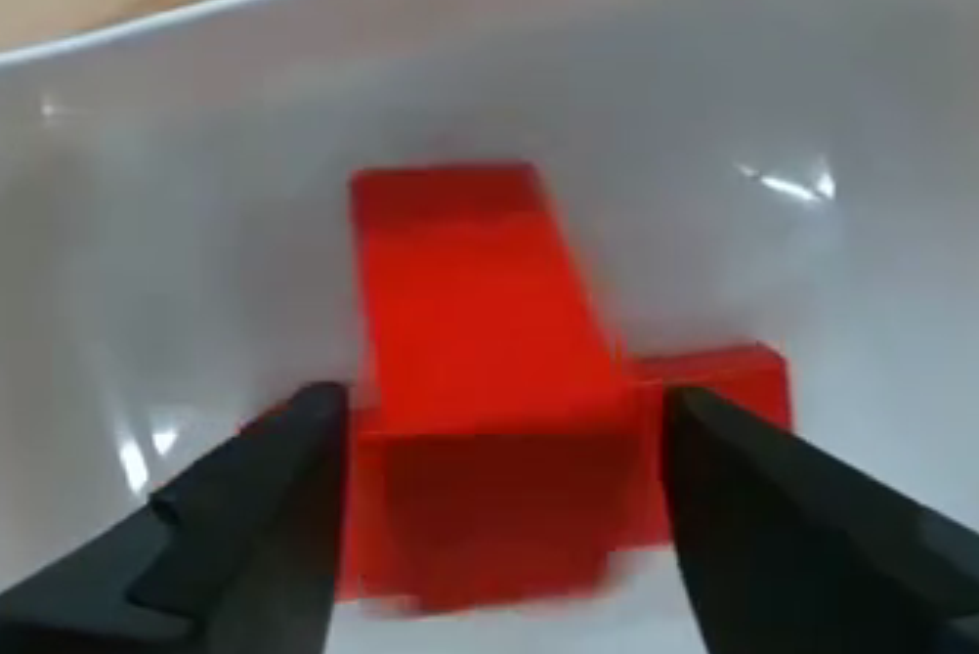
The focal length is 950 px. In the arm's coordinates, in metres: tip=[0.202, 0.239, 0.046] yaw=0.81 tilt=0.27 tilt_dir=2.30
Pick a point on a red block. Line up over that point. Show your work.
Red block: at (473, 365)
Spot straight below the gripper: (522, 433)
Gap right in the image ≈ -0.005 m
Gap up in the image ≈ 0.007 m
Image right, in the arm's axes = (cos(yaw), sin(yaw)) = (cos(0.81), sin(0.81)) = (0.689, 0.724)
Image up, in the arm's axes = (-sin(yaw), cos(yaw)) = (-0.724, 0.689)
Move = gap right × image right + gap up × image up = -0.005 × (0.689, 0.724) + 0.007 × (-0.724, 0.689) = (-0.009, 0.001) m
Target = tip + move = (0.202, 0.239) + (-0.009, 0.001) = (0.193, 0.240) m
Distance to move = √((-0.009)² + 0.001²) = 0.009 m
Lined up to begin with (within 0.02 m)? 0.009 < 0.02, so yes
